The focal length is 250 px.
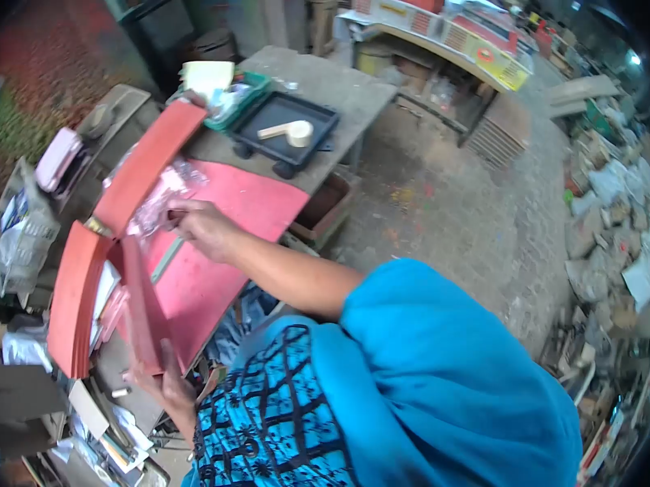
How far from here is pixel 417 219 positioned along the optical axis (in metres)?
1.331

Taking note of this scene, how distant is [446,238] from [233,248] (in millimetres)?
1286

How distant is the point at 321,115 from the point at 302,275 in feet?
1.635

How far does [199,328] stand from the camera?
511mm

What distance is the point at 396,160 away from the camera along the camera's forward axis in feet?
4.677

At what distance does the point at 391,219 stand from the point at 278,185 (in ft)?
2.834

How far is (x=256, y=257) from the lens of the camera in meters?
0.281

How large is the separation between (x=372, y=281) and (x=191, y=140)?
793mm

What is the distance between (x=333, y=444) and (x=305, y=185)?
56.8 cm

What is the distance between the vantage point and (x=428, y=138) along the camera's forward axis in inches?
57.48

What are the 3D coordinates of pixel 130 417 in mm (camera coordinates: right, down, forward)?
(-562, 510, 419)

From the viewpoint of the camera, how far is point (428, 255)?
1284 millimetres

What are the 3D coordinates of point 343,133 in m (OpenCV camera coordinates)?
(0.056, -0.314, 0.664)

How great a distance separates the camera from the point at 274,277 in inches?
11.06

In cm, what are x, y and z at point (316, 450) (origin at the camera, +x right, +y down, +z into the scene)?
(-0.3, 12.3, 11.1)

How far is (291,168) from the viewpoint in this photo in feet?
1.979

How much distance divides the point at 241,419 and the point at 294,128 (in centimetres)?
61.4

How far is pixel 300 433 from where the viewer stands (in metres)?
0.127
